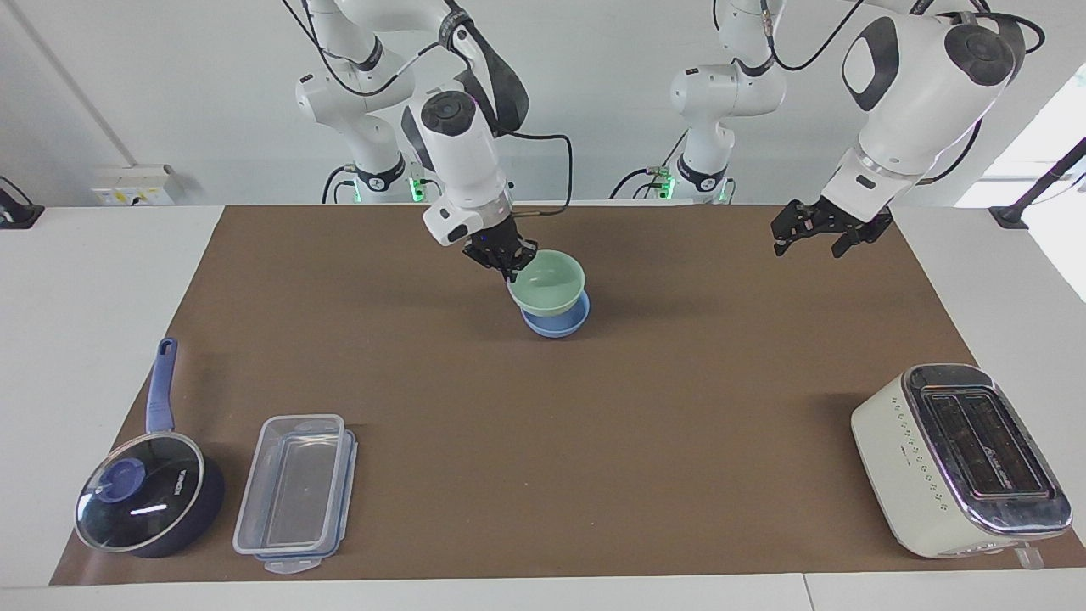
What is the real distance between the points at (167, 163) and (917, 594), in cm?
237.0
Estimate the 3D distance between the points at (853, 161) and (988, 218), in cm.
97.9
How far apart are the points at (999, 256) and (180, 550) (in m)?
1.715
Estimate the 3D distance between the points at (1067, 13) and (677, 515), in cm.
196.1
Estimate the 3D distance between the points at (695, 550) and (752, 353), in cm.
39.3
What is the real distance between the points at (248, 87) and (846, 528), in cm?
191.8
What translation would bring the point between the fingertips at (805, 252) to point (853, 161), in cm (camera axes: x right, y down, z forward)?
-3.5, -8.8, -18.3
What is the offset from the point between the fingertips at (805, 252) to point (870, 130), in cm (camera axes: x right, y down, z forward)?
-2.5, -12.0, -19.7
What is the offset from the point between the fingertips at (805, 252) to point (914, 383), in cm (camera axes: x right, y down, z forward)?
16.4, 20.0, -0.2
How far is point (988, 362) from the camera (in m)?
1.027
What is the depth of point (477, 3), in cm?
146.6
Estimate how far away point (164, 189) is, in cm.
186.9
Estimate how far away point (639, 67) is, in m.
1.631
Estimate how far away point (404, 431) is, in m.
0.916
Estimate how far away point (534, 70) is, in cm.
162.9
